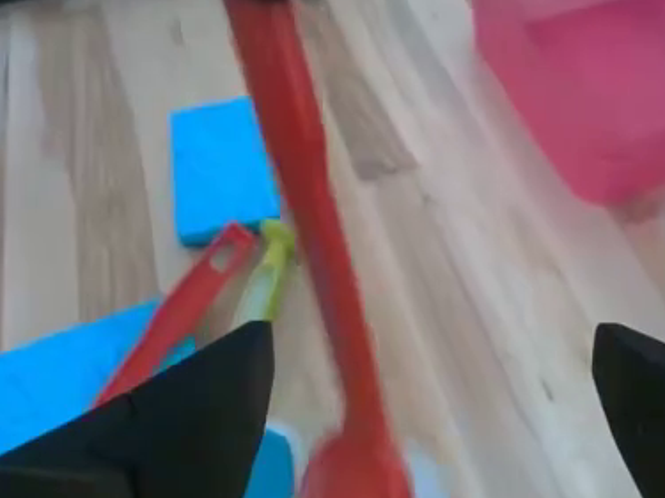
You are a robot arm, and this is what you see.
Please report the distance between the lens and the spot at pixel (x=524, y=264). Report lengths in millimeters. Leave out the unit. 311
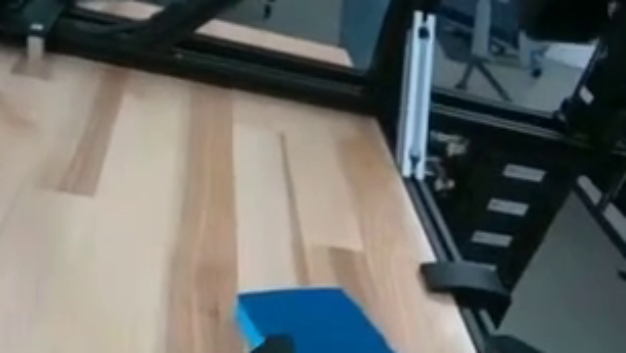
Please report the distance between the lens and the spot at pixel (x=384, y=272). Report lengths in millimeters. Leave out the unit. 432
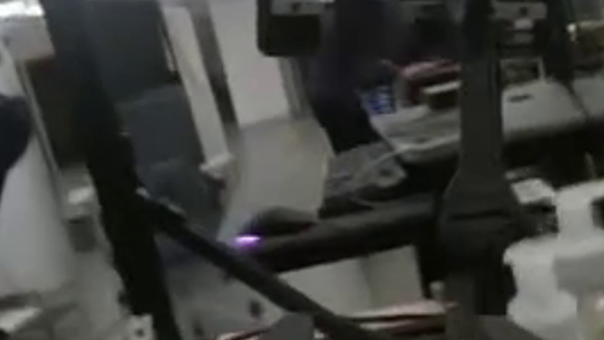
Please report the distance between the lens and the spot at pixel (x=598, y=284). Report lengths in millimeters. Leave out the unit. 310
